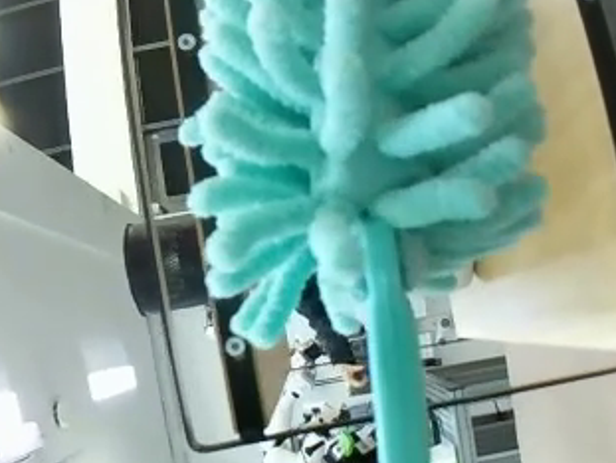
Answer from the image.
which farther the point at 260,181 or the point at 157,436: the point at 157,436
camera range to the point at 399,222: 13.6 cm
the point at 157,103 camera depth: 616.3 cm
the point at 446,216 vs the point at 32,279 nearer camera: the point at 446,216
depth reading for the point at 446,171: 13.9 cm
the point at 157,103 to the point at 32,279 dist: 277.5 cm
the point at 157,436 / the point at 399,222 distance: 584.2 cm
